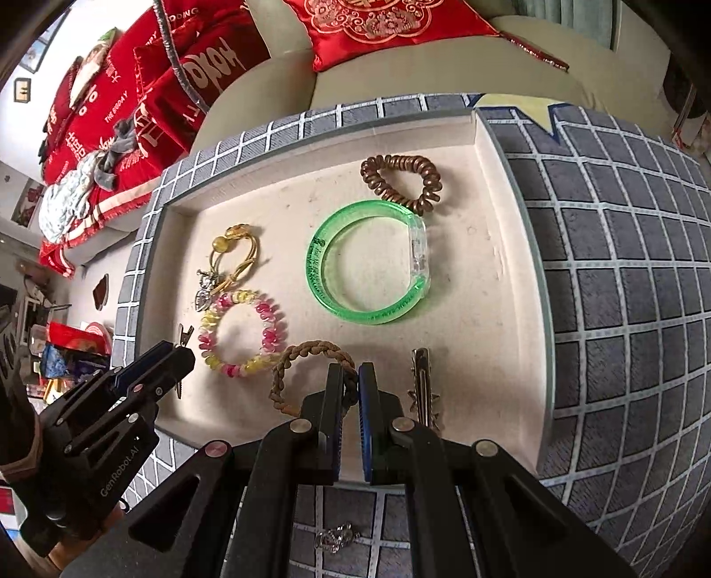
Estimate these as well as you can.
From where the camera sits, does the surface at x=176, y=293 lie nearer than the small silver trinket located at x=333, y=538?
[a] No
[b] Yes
[a] No
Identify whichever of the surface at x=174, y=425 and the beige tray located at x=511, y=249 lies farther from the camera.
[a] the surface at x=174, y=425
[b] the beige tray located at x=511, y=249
[a] the surface at x=174, y=425
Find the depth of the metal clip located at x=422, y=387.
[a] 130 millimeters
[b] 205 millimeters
[a] 130 millimeters
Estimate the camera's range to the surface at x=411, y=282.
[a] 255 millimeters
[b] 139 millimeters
[b] 139 millimeters
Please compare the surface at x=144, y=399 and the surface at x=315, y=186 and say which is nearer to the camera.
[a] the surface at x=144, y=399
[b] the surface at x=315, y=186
[a] the surface at x=144, y=399
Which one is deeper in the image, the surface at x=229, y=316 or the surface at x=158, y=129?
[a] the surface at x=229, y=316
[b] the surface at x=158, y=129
[b] the surface at x=158, y=129
